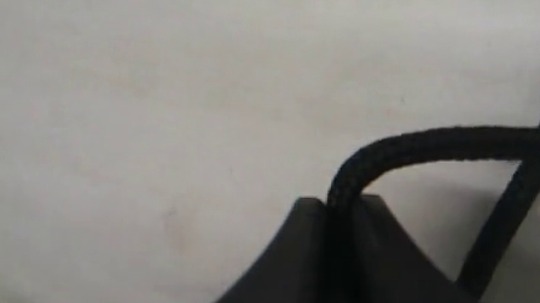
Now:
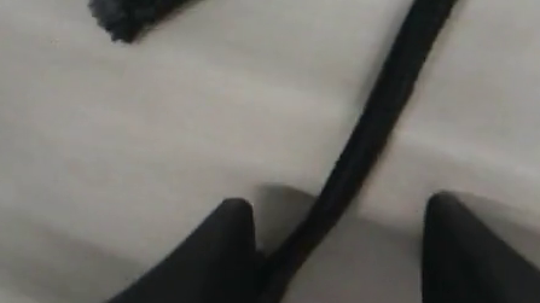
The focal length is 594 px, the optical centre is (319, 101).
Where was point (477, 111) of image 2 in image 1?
out of view
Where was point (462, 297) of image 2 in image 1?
on the gripper
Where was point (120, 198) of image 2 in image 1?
out of view
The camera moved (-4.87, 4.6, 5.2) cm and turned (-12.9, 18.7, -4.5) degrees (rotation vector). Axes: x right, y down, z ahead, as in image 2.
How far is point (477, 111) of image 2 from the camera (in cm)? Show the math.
Same point in image 1: out of view, so can't triangulate
Estimated depth ≈ 11.9 cm
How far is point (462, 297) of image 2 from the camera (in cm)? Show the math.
Same point in image 1: it moves with the camera, so can't triangulate
Estimated depth ≈ 9.2 cm
